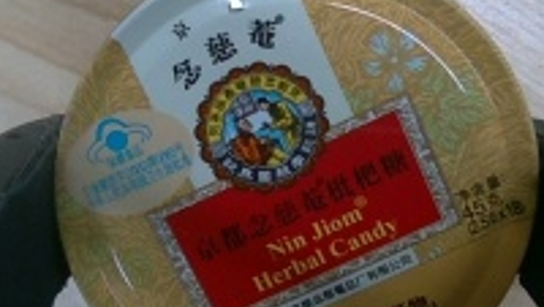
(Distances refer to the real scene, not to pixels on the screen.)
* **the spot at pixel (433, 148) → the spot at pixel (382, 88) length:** 1 cm
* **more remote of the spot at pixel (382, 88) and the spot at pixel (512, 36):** the spot at pixel (512, 36)
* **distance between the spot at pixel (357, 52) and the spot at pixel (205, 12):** 2 cm
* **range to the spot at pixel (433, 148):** 8 cm
